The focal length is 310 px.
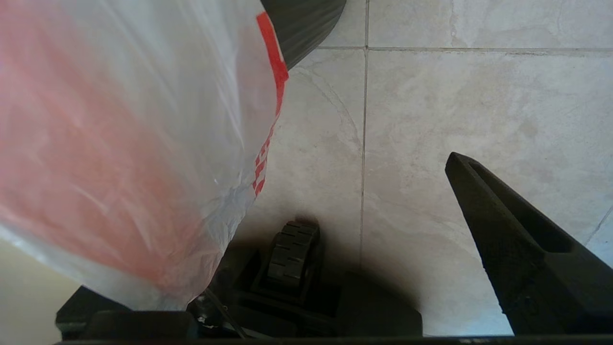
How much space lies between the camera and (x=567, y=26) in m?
0.298

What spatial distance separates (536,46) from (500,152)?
0.430ft

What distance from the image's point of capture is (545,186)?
0.397 meters

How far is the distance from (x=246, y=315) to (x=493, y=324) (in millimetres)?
451

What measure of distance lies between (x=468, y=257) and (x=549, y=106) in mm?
269

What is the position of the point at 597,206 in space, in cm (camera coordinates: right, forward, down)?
(37.5, 39.1, 4.6)

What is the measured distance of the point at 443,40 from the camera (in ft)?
1.117

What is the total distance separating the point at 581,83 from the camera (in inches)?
12.67

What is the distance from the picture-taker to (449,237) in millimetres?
494

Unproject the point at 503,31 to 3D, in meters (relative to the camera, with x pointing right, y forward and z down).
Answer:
(0.204, 0.316, -0.144)

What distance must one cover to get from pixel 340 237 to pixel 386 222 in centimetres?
9.7

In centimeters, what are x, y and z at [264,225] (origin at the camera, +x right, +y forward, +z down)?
(-8.4, 61.5, 10.7)

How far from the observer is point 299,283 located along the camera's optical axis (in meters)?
0.484

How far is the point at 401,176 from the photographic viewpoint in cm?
47.2

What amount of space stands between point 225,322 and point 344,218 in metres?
0.254

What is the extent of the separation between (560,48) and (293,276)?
436mm

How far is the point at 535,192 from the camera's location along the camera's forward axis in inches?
16.05

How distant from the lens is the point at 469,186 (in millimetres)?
101
